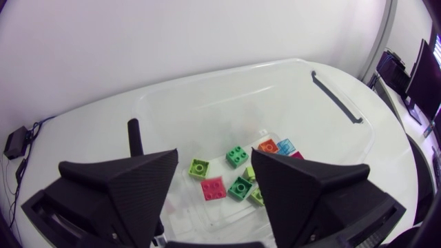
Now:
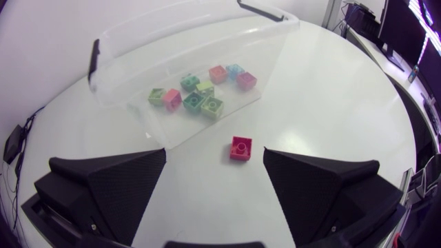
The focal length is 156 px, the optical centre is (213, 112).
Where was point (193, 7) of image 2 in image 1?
[265, 74]
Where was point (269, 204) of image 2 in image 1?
out of view
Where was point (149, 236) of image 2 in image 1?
out of view
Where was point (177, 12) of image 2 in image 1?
[246, 79]
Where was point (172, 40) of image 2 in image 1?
[231, 113]
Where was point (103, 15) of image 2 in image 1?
[134, 33]
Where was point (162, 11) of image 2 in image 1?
[228, 76]
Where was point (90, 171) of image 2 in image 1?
on the gripper
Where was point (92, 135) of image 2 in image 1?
hidden
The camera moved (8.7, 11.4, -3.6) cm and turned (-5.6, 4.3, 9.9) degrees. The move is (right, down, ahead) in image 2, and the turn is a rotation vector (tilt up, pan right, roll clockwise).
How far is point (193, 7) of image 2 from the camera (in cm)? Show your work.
In image 1: (265, 74)
Lens distortion: too large to triangulate
Estimated depth: about 25.1 cm
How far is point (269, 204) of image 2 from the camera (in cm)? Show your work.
In image 1: out of view, so can't triangulate
Estimated depth: about 19.9 cm
